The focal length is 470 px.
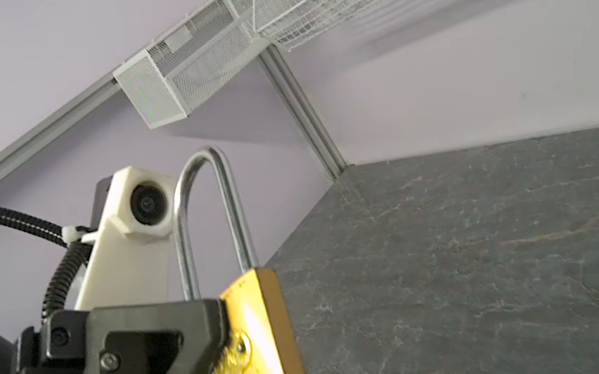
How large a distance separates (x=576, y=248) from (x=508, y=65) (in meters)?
0.286

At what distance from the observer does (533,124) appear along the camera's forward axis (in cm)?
68.5

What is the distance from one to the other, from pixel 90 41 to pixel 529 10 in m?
0.626

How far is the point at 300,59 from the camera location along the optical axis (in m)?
0.917

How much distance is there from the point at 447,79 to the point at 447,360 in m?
0.424

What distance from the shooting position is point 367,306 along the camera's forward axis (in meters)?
0.577

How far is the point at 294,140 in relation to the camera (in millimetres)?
968

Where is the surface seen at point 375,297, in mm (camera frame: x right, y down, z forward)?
(89, 126, 582)

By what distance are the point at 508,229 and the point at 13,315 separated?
65.9cm

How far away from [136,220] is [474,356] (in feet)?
1.117

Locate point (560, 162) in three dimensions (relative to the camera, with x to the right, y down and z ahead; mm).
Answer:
(304, -26, 594)

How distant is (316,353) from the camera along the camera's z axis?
0.561 metres

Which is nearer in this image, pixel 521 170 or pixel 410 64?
pixel 521 170

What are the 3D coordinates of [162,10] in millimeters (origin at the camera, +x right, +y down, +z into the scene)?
(-243, -288, 818)

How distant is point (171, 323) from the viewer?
0.162m

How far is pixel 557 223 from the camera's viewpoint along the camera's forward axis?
20.32 inches

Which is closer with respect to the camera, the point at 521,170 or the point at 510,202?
the point at 510,202

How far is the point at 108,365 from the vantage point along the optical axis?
0.179m

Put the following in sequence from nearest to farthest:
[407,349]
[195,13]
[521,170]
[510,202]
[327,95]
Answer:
[407,349]
[510,202]
[521,170]
[195,13]
[327,95]

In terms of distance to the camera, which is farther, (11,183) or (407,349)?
(11,183)

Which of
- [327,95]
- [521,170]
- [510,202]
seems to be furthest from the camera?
[327,95]

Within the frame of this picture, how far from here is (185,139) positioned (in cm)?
82.4

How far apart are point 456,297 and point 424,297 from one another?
3.8 cm
